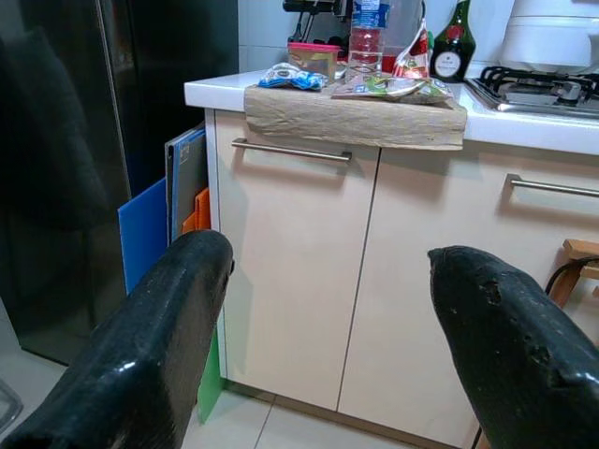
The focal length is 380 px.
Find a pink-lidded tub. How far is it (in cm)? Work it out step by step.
Position in the image: (313, 57)
Edges: (289, 55), (336, 63)
Apparent size = √((336 − 289)² + (63 − 55)²) = 48 px
Actual size ≈ 8.7 cm
Distance from the camera = focal length × actual size ÷ apparent size = 380 × 8.7 ÷ 48 = 68.9 cm
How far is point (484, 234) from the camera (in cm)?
58.7
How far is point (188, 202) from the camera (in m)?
0.658
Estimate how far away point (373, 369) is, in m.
0.774
